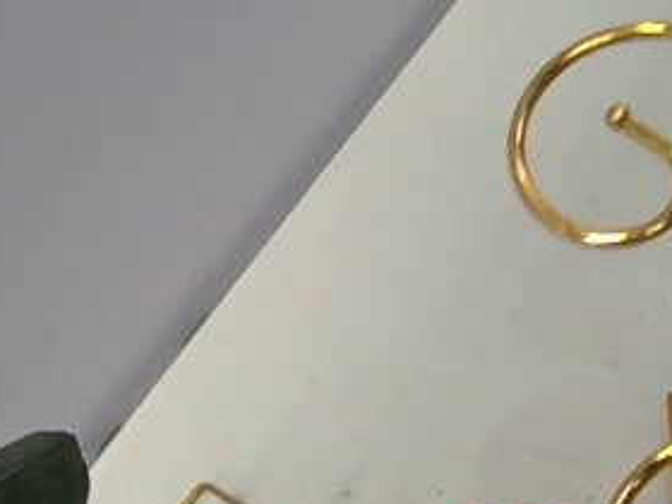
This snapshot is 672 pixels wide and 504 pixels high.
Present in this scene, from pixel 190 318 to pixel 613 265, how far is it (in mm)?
273

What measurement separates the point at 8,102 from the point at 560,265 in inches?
12.31

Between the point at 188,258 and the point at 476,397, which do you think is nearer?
the point at 476,397

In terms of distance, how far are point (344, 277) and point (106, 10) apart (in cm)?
21.5

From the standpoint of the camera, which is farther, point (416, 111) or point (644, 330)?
point (416, 111)

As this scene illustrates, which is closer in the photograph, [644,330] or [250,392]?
[644,330]

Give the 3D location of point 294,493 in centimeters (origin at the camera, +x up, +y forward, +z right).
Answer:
(-14.1, 60.3, -2.4)

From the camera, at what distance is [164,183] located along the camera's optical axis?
625 mm

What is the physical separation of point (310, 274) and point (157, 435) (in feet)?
0.46

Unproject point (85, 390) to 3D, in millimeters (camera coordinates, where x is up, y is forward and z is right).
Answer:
(-86, 648, -153)

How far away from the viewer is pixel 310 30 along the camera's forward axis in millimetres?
659

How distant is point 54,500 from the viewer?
0.453 feet

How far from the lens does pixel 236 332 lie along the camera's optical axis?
2.202 feet

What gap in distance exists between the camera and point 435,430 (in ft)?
1.93

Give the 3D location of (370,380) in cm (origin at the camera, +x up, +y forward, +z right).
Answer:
(-7.7, 61.8, 2.2)

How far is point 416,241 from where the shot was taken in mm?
653

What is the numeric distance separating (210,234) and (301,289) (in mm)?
67

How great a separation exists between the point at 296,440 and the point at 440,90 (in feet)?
0.83

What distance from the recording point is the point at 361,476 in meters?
0.59

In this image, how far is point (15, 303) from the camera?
1.909 ft

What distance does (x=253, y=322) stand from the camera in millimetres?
670
